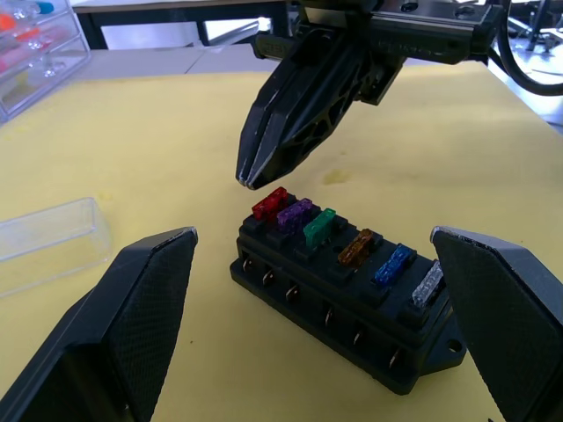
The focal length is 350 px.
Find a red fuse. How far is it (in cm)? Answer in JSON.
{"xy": [274, 202], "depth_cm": 16.7}
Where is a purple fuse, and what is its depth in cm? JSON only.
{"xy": [294, 217], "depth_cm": 15.9}
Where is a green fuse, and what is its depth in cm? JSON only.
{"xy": [318, 230], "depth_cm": 15.0}
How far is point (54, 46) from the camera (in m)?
0.506
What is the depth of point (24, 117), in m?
0.399
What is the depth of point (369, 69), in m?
0.153
